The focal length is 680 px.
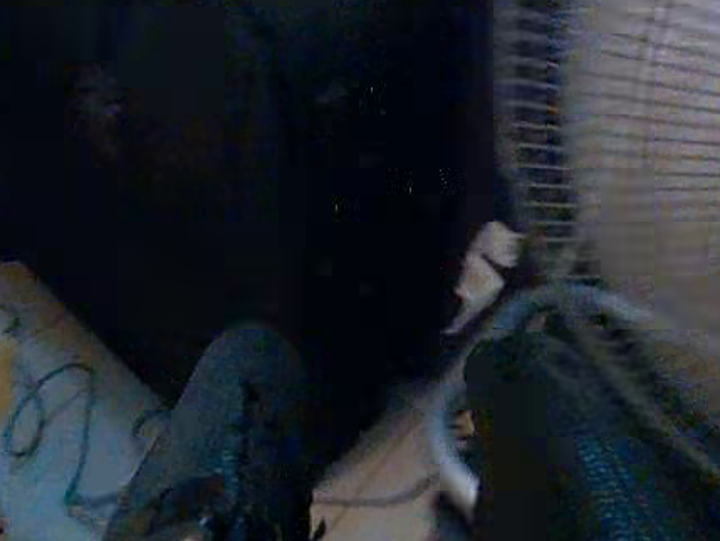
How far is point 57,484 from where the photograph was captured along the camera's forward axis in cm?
79.6

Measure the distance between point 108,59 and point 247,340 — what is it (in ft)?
1.847

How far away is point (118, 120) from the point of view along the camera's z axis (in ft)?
2.000

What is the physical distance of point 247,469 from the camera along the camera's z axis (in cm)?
6.5

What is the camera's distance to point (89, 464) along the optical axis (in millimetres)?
817

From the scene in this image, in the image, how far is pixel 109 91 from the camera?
0.599 m

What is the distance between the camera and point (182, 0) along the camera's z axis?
48.7 cm

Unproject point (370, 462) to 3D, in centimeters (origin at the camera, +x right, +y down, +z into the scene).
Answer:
(1.2, 23.9, 83.8)

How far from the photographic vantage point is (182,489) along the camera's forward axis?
63 millimetres

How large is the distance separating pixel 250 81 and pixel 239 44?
0.083ft

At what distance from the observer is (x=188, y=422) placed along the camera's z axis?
71 mm

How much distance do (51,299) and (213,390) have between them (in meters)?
1.003

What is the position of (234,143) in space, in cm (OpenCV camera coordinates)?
(-9.5, -9.5, 51.6)

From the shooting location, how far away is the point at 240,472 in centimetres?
6.5

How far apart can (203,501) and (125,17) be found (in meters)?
0.551

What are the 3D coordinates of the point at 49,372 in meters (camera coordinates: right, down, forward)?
(-0.418, 0.137, 0.894)
